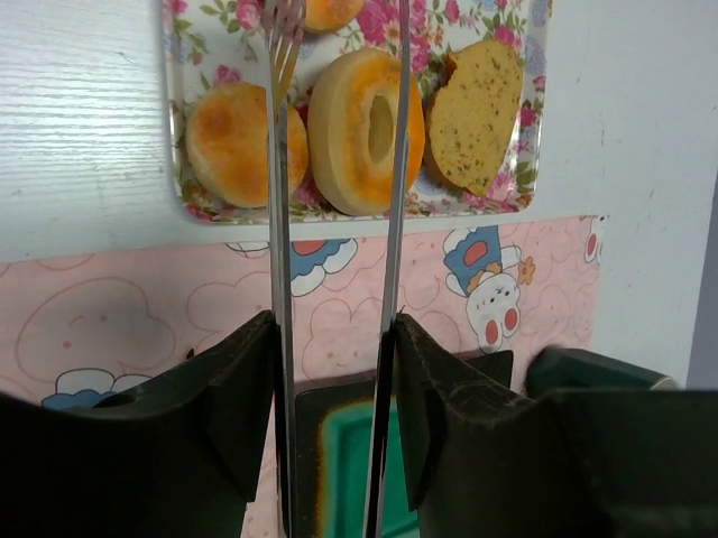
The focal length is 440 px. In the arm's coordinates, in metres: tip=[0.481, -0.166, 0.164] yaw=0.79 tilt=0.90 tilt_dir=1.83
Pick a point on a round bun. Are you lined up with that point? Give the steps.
Round bun: at (226, 135)
Spot straight below the gripper: (217, 272)
Offset right in the picture ≈ -0.004 m
Offset up in the picture ≈ 0.075 m
Picture right, in the arm's axes = (cos(yaw), sin(yaw)) = (cos(0.79), sin(0.79)) = (0.704, 0.710)
Picture up, in the arm's axes = (-sin(yaw), cos(yaw)) = (-0.710, 0.704)
Move = offset right * picture right + offset up * picture up = -0.004 * (0.704, 0.710) + 0.075 * (-0.710, 0.704) = (-0.056, 0.050) m
Goal = tip + move = (0.481, -0.166) + (-0.056, 0.050) = (0.425, -0.116) m
Length of the move = sqrt((-0.056)^2 + 0.050^2) = 0.075 m
Lined up (within 0.02 m)? 0.075 >= 0.02, so no
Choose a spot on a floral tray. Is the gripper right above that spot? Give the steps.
Floral tray: at (213, 36)
Spot straight below the gripper: (217, 272)
Offset right in the picture ≈ 0.000 m
Offset up in the picture ≈ 0.134 m
Picture right, in the arm's axes = (cos(yaw), sin(yaw)) = (cos(0.79), sin(0.79)) = (0.704, 0.710)
Picture up, in the arm's axes = (-sin(yaw), cos(yaw)) = (-0.710, 0.704)
Move = offset right * picture right + offset up * picture up = 0.000 * (0.704, 0.710) + 0.134 * (-0.710, 0.704) = (-0.095, 0.094) m
Goal = tip + move = (0.481, -0.166) + (-0.095, 0.094) = (0.386, -0.072) m
Length of the move = sqrt((-0.095)^2 + 0.094^2) = 0.134 m
Lined up (within 0.02 m)? 0.134 >= 0.02, so no
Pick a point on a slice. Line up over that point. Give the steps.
Slice: at (472, 111)
Spot straight below the gripper: (217, 272)
Offset right in the picture ≈ 0.175 m
Offset up in the picture ≈ 0.109 m
Picture right, in the arm's axes = (cos(yaw), sin(yaw)) = (cos(0.79), sin(0.79)) = (0.704, 0.710)
Picture up, in the arm's axes = (-sin(yaw), cos(yaw)) = (-0.710, 0.704)
Move = offset right * picture right + offset up * picture up = 0.175 * (0.704, 0.710) + 0.109 * (-0.710, 0.704) = (0.046, 0.201) m
Goal = tip + move = (0.481, -0.166) + (0.046, 0.201) = (0.527, 0.035) m
Length of the move = sqrt(0.046^2 + 0.201^2) = 0.206 m
Lined up before the move (within 0.02 m)? 0.206 >= 0.02, so no
